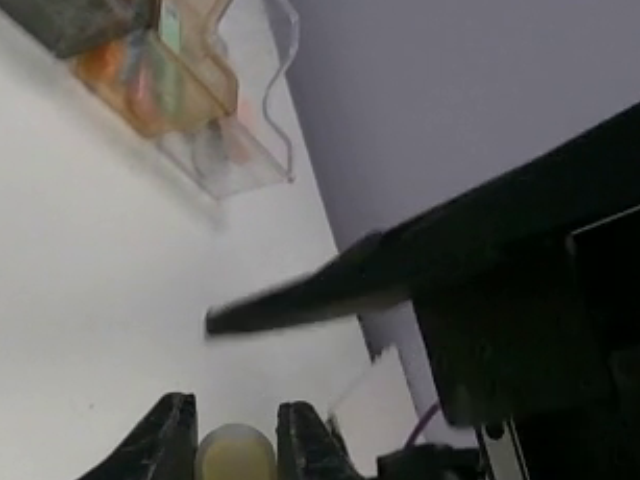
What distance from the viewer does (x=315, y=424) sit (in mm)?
123

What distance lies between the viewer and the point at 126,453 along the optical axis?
10.6 centimetres

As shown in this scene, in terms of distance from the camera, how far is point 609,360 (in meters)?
0.20

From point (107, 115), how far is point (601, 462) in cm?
38.3

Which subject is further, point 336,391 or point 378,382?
point 378,382

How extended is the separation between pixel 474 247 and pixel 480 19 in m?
0.62

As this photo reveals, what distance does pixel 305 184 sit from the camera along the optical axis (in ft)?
2.50

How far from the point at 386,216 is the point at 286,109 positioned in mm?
149

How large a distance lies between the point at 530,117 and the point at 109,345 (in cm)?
46.5

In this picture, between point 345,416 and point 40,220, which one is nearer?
point 40,220

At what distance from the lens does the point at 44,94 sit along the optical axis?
0.46 meters

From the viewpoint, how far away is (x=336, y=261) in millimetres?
186

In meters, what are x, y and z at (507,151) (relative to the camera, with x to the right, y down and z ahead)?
(0.170, -0.079, 0.769)

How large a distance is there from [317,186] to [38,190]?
0.43 metres

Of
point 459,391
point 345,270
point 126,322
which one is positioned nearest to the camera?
point 345,270

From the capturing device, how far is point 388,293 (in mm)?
191

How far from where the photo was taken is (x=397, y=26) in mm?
787

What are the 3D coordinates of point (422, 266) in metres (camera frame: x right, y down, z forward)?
(0.022, 0.006, 0.182)

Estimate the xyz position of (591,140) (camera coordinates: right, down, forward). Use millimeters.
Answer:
(58, -21, 181)

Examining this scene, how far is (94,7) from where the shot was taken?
0.43 m

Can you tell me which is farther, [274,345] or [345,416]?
[345,416]

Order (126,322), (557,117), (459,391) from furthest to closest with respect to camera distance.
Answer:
(557,117)
(126,322)
(459,391)

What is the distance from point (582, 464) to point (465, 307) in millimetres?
51
